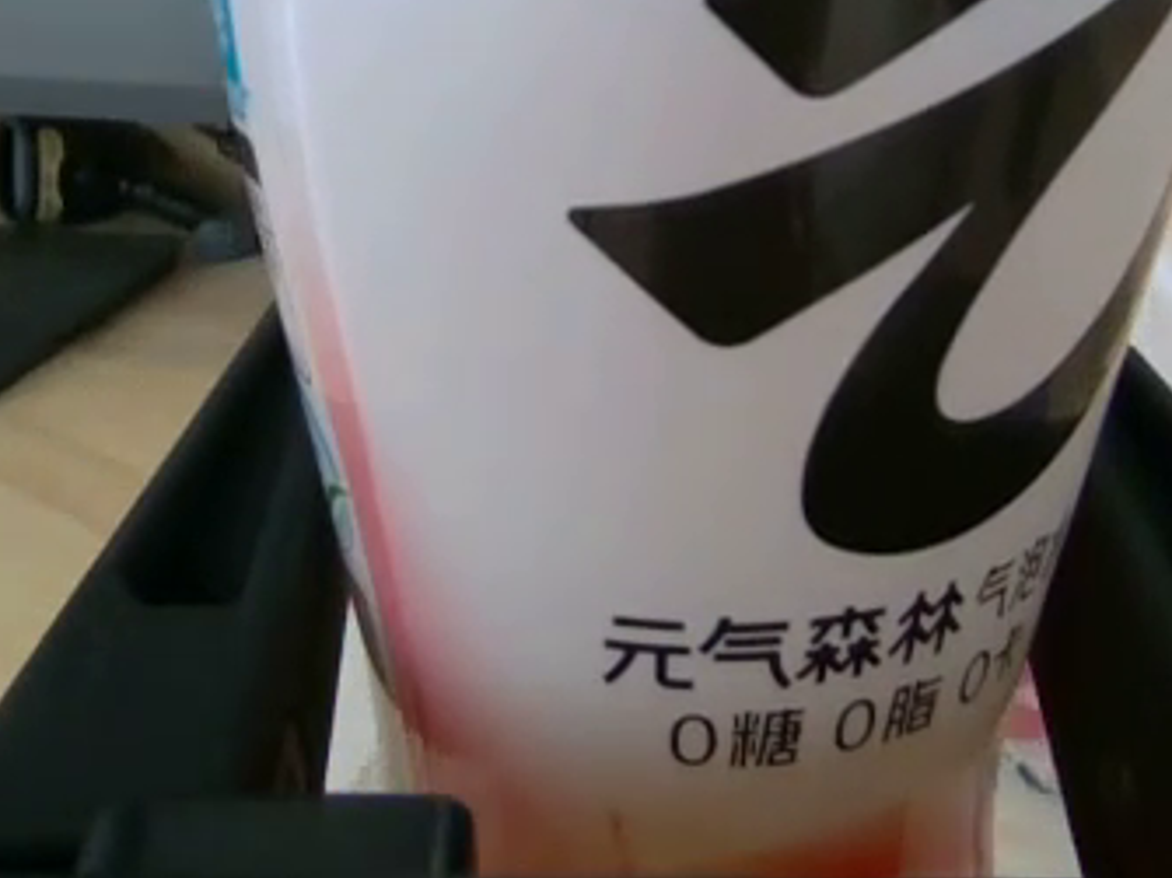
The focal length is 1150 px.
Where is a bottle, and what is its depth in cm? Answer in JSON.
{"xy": [750, 201], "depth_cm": 6.0}
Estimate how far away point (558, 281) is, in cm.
6.3
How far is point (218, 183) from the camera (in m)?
0.650
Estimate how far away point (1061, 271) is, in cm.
6.8
